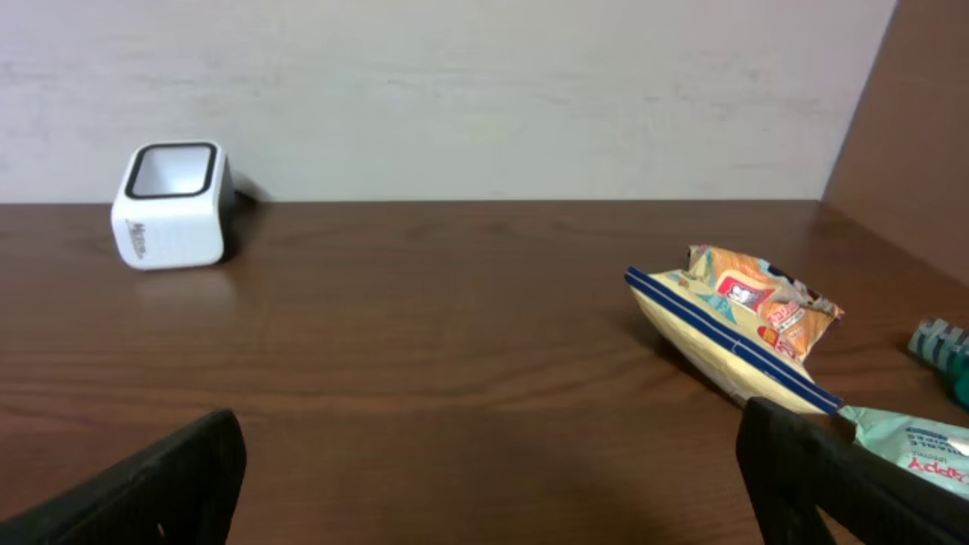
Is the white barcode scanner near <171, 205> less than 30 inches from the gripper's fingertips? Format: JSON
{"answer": true}

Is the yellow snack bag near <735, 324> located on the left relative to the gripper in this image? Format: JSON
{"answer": false}

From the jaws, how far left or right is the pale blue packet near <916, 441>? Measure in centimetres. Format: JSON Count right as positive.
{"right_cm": 24.1}

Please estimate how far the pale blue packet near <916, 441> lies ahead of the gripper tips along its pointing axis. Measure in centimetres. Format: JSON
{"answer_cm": 13.6}

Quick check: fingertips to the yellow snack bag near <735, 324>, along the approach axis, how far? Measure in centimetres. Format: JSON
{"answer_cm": 20.5}

